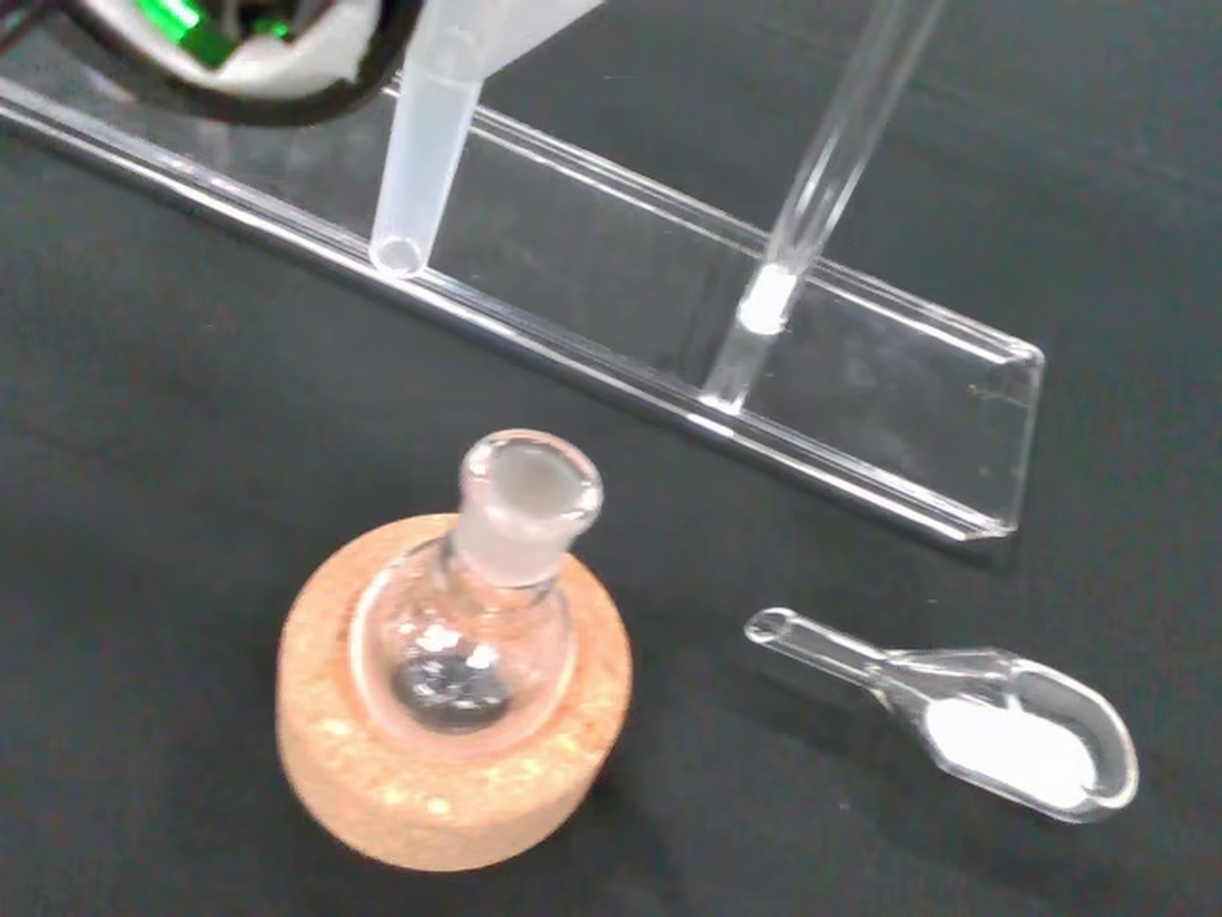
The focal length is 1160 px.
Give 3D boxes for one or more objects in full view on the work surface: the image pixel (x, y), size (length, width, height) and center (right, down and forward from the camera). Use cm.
1. glass weighing scoop: [1003, 723]; [10.4, 2.8, 2.7]; [8.6, 6.6, 30.4] cm

